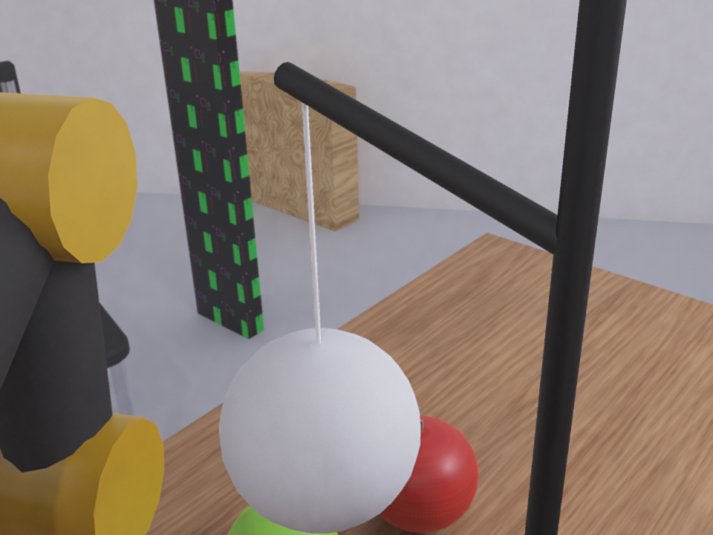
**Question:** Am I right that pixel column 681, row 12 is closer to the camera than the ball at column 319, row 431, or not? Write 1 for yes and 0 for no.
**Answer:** 0

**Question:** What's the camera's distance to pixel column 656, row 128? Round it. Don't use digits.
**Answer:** two hundred sixty centimetres

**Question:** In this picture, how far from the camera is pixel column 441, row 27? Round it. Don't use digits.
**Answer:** two hundred fifty-eight centimetres

